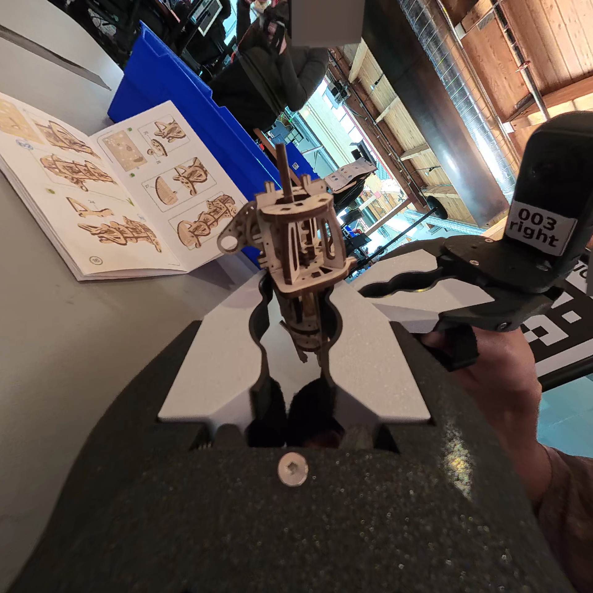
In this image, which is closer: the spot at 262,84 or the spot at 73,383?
spot at 73,383
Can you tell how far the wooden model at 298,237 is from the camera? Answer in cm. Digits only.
10.4
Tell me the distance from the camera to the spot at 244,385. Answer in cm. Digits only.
7.1
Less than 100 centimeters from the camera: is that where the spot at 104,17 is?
no
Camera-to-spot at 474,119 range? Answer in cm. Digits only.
293.4
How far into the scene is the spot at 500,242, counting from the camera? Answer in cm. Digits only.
19.1
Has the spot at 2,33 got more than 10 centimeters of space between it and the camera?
yes
